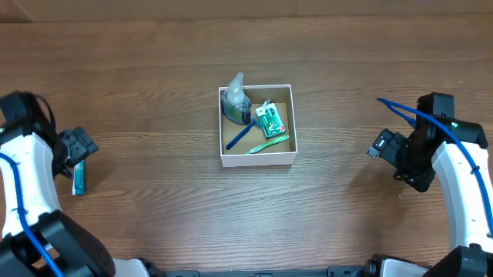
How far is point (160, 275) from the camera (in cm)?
72.4
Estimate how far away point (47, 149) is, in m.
0.539
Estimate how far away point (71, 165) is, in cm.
71.7
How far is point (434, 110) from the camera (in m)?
0.617
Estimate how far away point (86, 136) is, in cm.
75.0
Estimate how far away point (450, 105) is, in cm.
61.9
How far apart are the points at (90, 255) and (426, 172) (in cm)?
62.8
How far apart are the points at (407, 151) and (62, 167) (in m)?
0.682
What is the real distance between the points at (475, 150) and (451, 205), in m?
0.096
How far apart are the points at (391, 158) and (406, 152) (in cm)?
4.7
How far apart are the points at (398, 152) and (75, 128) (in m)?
0.677
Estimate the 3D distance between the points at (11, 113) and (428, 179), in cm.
80.1
